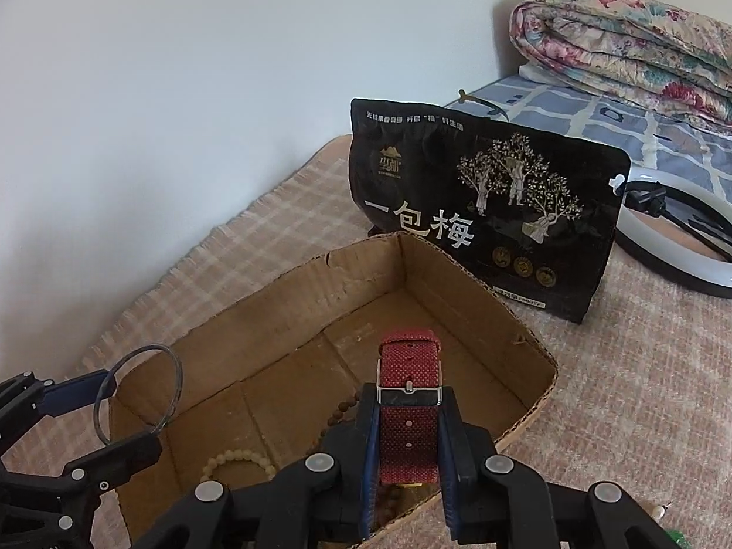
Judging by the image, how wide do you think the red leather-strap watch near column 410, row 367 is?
1.8 cm.
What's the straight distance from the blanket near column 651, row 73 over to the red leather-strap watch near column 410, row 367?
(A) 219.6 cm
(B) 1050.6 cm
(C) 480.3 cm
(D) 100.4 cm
D
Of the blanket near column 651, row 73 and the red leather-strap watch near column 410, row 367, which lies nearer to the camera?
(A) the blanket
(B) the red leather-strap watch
B
